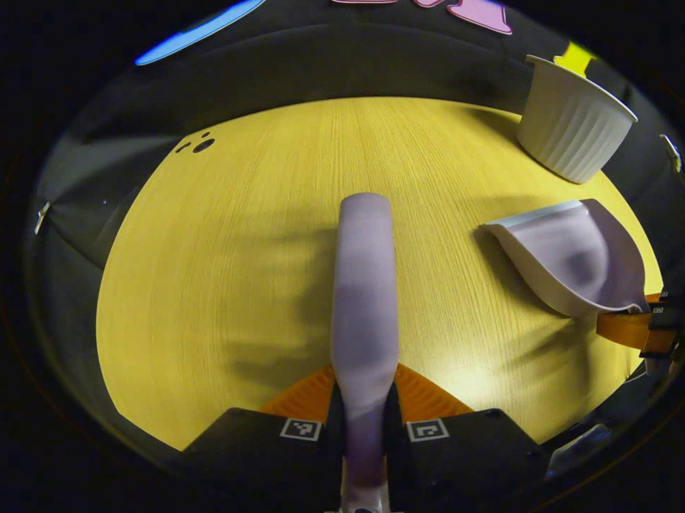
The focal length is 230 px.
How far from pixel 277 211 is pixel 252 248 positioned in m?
0.052

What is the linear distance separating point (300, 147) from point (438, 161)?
0.188 metres

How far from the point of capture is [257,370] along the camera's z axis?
0.161 metres

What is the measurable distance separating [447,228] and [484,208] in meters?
0.059

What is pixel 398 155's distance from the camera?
25.7 centimetres

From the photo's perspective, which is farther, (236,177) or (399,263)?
(236,177)

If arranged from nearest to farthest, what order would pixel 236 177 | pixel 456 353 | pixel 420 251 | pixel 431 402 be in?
pixel 431 402
pixel 456 353
pixel 420 251
pixel 236 177

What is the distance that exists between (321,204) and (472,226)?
0.156 m

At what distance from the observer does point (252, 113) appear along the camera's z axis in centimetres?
40.7

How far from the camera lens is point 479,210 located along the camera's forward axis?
0.680 feet

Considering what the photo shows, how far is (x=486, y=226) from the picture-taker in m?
0.194

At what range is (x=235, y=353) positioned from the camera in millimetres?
170

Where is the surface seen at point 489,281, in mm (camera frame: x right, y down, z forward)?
(132, 25, 174)

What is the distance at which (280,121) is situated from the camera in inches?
13.59

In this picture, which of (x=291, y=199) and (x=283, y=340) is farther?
(x=291, y=199)

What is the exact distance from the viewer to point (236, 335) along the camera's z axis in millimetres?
177

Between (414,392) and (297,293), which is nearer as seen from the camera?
(414,392)

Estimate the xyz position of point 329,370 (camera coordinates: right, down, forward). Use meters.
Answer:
(-0.010, 0.080, 0.125)

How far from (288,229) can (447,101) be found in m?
0.489

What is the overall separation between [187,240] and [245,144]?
20.9cm

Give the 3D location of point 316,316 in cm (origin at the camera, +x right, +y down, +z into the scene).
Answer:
(-2.2, 5.5, 17.9)

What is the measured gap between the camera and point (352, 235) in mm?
137

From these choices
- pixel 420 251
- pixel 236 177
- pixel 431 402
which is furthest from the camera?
pixel 236 177
